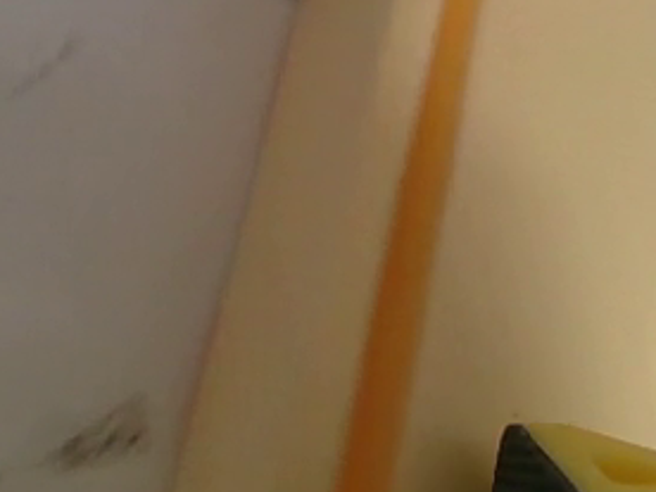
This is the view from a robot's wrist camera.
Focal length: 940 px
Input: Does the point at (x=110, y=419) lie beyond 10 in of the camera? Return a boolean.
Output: false
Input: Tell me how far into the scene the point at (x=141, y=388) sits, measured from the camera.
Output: I'd estimate 0.131 m.
